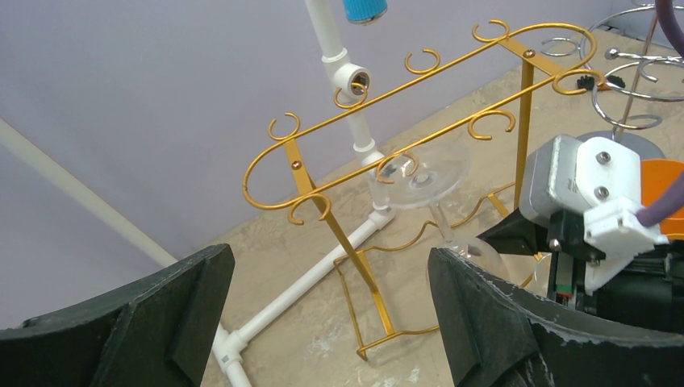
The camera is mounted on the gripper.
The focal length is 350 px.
[request] How far into the scene is the point at (x=235, y=212), counting from the camera?
[reply] 0.759 m
[request] How far into the scene is the point at (x=44, y=145), counting from the camera?
[reply] 0.540 m
[request] How far into the scene is the point at (x=258, y=220), counting from the camera?
[reply] 0.763 m
